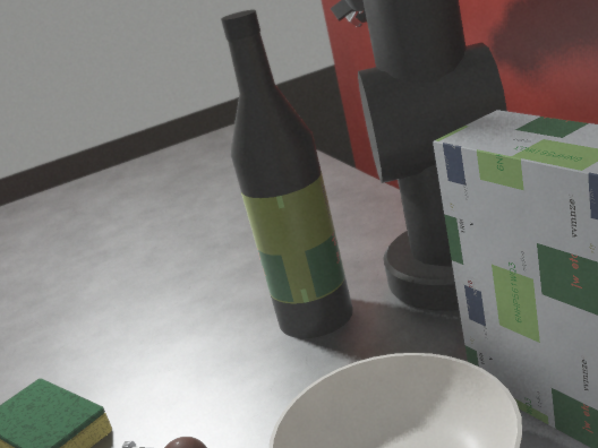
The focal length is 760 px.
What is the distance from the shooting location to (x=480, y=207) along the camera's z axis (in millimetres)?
509

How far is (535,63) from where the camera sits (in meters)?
0.968

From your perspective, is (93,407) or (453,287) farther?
(453,287)

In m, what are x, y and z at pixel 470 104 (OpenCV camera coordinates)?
(0.145, -0.101, 0.641)

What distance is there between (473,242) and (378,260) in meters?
0.303

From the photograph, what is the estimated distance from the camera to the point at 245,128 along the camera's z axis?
651 mm

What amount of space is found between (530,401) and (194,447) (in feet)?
0.824

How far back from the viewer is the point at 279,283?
70.4 centimetres

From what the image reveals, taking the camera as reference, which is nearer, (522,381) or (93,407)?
(522,381)

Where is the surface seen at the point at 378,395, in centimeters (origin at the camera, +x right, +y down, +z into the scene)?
(6.3, 13.4, 58.8)

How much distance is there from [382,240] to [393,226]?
0.111 ft

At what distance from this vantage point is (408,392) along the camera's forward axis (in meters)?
0.584

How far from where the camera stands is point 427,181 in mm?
682

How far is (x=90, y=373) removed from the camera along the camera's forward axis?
754 mm

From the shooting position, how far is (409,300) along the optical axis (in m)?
0.725

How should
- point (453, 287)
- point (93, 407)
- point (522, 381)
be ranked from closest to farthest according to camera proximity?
point (522, 381) → point (93, 407) → point (453, 287)

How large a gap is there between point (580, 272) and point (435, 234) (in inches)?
9.94
